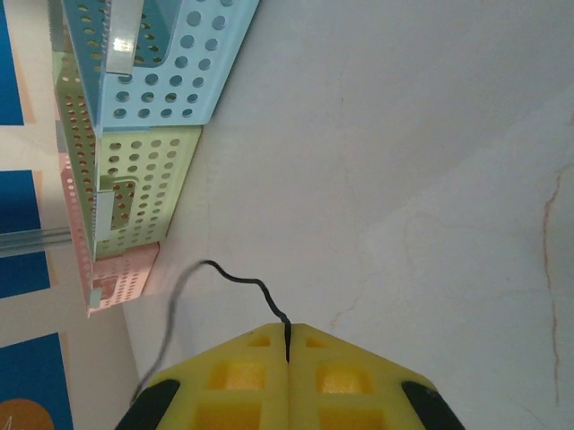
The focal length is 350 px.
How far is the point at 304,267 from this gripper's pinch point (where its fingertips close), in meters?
0.113

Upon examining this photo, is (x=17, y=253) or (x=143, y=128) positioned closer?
(x=143, y=128)

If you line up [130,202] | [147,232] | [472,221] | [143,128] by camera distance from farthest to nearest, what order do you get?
[147,232] → [130,202] → [143,128] → [472,221]

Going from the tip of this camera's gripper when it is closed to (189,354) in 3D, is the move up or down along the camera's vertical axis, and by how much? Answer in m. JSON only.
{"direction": "down", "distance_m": 0.133}

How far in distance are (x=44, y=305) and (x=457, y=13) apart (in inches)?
37.99

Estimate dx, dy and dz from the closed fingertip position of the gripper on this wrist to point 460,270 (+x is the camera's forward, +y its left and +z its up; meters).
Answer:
(0.034, -0.063, 0.013)

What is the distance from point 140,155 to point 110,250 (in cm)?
15.4

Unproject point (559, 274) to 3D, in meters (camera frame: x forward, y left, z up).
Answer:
(0.103, -0.081, -0.018)

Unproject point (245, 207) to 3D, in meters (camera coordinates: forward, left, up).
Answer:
(0.256, 0.029, 0.006)

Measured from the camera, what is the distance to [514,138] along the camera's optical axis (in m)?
0.108

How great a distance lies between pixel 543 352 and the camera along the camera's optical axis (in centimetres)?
10.9

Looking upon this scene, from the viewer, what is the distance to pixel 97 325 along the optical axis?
32.79 inches

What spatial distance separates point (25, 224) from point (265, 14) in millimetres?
855

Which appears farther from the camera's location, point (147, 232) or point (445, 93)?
point (147, 232)

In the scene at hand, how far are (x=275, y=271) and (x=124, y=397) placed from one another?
75.7 cm

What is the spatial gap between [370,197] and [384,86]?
0.047 m

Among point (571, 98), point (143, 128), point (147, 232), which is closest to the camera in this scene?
point (571, 98)

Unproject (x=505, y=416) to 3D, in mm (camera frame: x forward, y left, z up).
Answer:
(121, -77, -70)

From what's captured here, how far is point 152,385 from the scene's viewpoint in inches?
2.48

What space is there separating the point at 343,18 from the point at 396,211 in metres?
0.090

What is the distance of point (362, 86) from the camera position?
154mm

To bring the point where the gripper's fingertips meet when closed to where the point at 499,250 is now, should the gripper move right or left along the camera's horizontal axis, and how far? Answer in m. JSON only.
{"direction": "right", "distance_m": 0.069}

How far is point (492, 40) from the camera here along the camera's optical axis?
4.29 inches

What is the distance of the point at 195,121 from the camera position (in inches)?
10.53

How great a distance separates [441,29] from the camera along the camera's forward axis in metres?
0.122

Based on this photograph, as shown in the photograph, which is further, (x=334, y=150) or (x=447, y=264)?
(x=334, y=150)

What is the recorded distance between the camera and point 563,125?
0.320 feet
